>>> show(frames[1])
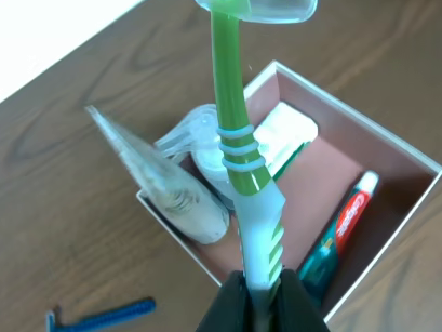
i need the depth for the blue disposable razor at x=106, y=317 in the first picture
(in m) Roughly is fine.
0.38m

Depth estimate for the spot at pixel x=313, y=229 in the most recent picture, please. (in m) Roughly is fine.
0.36m

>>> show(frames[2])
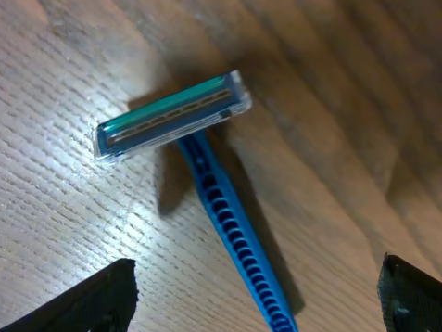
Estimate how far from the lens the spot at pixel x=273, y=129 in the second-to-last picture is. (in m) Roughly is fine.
0.39m

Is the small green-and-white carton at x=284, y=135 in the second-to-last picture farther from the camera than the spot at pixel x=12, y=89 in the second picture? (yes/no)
yes

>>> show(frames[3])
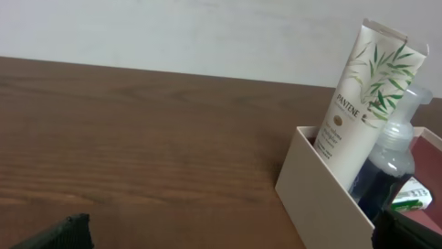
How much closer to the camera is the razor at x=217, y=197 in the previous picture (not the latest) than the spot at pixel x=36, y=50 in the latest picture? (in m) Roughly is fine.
0.44m

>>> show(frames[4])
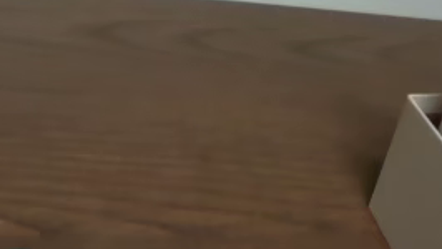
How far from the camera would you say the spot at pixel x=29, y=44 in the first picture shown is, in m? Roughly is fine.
0.51m

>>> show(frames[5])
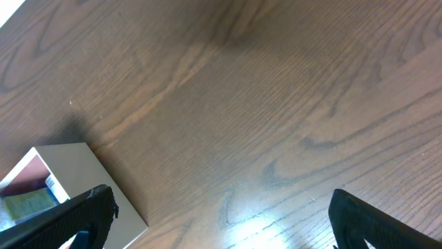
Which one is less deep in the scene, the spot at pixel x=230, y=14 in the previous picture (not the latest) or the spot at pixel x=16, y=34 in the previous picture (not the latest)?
the spot at pixel x=16, y=34 in the previous picture (not the latest)

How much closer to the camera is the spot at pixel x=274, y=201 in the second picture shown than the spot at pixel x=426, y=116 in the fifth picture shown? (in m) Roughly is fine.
0.17m

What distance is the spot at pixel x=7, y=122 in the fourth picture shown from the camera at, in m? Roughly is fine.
0.40m

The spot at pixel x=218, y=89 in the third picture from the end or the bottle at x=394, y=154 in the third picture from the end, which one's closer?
the bottle at x=394, y=154 in the third picture from the end

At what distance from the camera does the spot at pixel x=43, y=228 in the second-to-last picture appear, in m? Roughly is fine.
0.32m

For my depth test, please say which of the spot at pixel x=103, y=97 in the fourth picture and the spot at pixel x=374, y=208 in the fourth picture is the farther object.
the spot at pixel x=103, y=97 in the fourth picture

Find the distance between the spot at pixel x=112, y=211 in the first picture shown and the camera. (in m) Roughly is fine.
0.43m

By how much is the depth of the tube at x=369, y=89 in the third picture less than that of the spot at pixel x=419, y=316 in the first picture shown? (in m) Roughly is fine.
0.07m

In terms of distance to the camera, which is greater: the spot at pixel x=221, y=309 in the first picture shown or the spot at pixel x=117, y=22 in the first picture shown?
the spot at pixel x=117, y=22 in the first picture shown

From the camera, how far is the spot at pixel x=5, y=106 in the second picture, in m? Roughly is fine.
0.10m

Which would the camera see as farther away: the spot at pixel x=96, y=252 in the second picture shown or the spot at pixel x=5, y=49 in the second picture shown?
the spot at pixel x=96, y=252 in the second picture shown

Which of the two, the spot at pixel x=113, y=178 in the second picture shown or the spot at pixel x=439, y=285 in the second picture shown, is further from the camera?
the spot at pixel x=113, y=178 in the second picture shown

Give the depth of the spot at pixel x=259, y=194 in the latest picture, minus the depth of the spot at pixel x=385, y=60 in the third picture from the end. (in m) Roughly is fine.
0.11m

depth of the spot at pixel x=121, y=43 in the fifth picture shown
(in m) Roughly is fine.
0.39m

